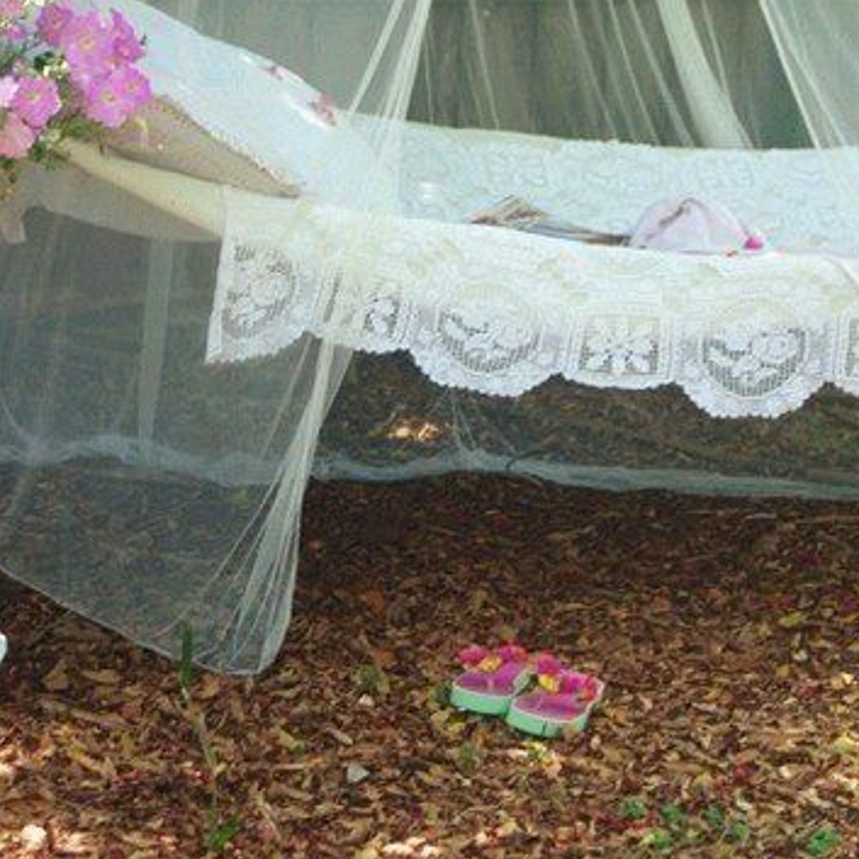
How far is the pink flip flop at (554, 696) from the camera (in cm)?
312.1
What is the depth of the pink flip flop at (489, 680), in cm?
318.2
